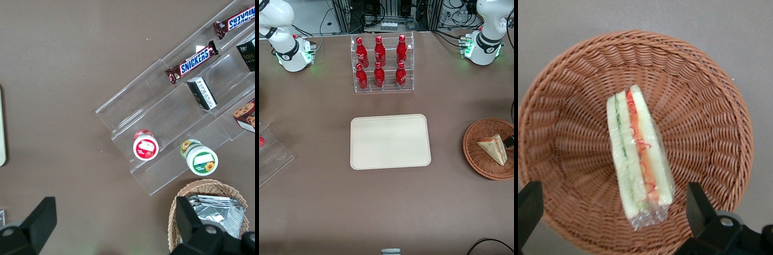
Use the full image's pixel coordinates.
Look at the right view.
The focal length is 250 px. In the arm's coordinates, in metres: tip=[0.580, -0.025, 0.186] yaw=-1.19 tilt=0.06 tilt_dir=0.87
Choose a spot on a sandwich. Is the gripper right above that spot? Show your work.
Sandwich: pixel (636, 148)
Where the gripper would land: (624, 147)
Gap right in the image: about 0.012 m
Gap up in the image: about 0.000 m
Image right, in the arm's axes = (cos(yaw), sin(yaw)) = (cos(-1.19), sin(-1.19)) = (0.372, -0.928)
Image up, in the arm's axes = (-sin(yaw), cos(yaw)) = (0.928, 0.372)
Move = gap right * image right + gap up * image up = 0.012 * (0.372, -0.928) + 0.000 * (0.928, 0.372) = (0.004, -0.011) m
Goal = tip + move = (0.580, -0.025) + (0.004, -0.011) = (0.584, -0.036) m
Distance to move = sqrt(0.004^2 + (-0.011)^2) = 0.012 m
Lined up (within 0.02 m)? 0.012 < 0.02, so yes
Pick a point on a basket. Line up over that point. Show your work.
Basket: pixel (696, 98)
Where the gripper would land: (624, 147)
Gap right in the image: about 0.091 m
Gap up in the image: about 0.045 m
Image right, in the arm's axes = (cos(yaw), sin(yaw)) = (cos(-1.19), sin(-1.19)) = (0.372, -0.928)
Image up, in the arm's axes = (-sin(yaw), cos(yaw)) = (0.928, 0.372)
Move = gap right * image right + gap up * image up = 0.091 * (0.372, -0.928) + 0.045 * (0.928, 0.372) = (0.076, -0.068) m
Goal = tip + move = (0.580, -0.025) + (0.076, -0.068) = (0.656, -0.093) m
Distance to move = sqrt(0.076^2 + (-0.068)^2) = 0.102 m
Lined up to begin with (within 0.02 m)? 0.102 >= 0.02, so no
